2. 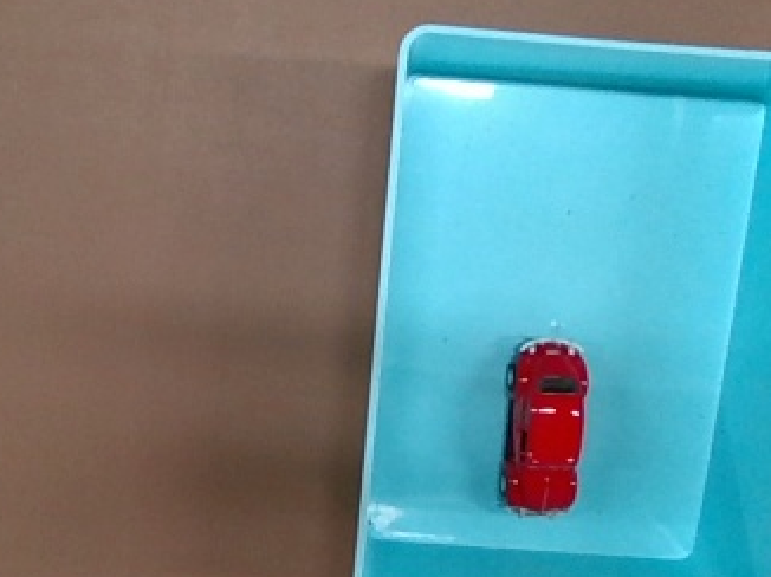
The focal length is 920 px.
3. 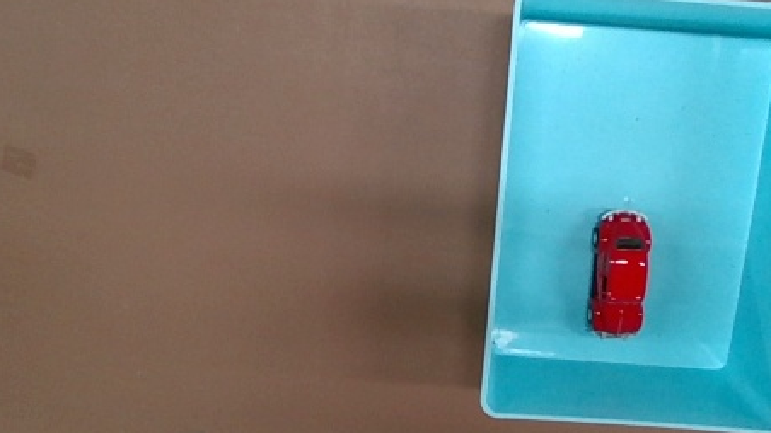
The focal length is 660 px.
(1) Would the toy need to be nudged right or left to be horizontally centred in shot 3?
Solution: Left.
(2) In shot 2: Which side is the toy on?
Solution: Right.
